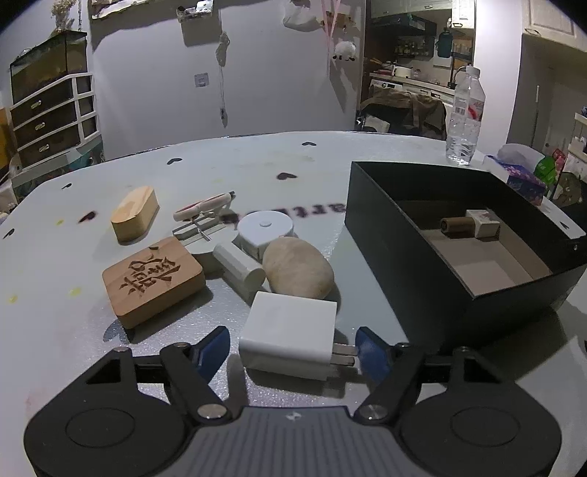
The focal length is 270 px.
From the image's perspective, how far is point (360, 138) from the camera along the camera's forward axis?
54.5 centimetres

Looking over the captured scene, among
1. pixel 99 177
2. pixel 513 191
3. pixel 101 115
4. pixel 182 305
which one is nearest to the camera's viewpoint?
pixel 182 305

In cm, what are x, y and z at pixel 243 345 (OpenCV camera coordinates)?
(-2.6, 4.2, 14.3)

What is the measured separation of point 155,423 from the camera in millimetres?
51

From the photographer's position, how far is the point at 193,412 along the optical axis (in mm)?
60

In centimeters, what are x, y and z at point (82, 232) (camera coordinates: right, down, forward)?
(-26.8, -4.6, 27.3)

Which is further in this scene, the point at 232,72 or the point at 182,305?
the point at 232,72

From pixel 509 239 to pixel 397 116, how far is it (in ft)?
3.311

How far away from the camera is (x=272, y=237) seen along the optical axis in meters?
0.230

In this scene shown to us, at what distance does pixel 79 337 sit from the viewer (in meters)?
0.164

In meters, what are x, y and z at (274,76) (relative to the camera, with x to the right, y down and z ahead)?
(-0.071, -0.763, 0.901)

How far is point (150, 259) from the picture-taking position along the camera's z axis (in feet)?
0.670

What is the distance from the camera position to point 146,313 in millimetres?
173

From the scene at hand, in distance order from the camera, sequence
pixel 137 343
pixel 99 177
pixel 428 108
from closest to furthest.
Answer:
pixel 137 343 → pixel 99 177 → pixel 428 108

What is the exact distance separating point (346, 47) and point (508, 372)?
1.170 metres

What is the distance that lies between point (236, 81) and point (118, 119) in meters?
0.513

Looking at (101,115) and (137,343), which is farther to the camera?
(101,115)

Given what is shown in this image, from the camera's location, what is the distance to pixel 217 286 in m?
0.210

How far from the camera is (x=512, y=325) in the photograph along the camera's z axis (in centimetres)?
15.4

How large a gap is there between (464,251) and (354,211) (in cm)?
12.8

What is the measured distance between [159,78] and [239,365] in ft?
3.706

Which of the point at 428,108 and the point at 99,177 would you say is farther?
the point at 428,108

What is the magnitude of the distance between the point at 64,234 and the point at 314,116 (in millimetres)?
1061
